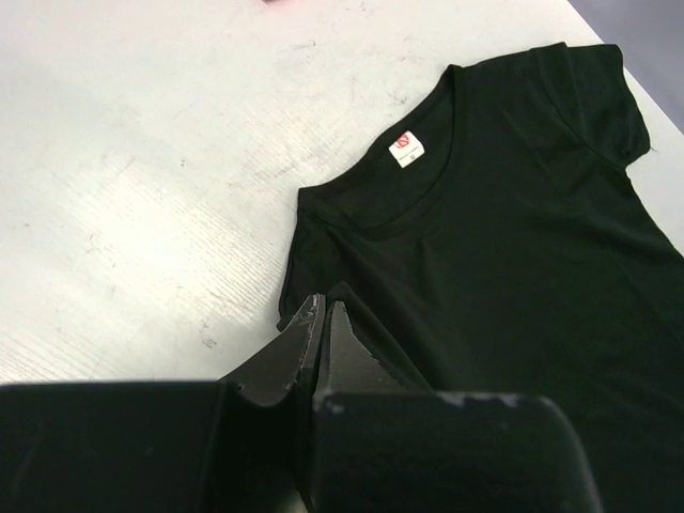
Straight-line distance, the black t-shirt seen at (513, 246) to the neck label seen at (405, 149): 14.3 cm.
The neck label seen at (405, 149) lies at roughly 38.0 cm from the camera.
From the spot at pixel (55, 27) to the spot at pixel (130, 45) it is 4.9 cm.
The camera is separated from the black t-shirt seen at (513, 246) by 41.0 cm.
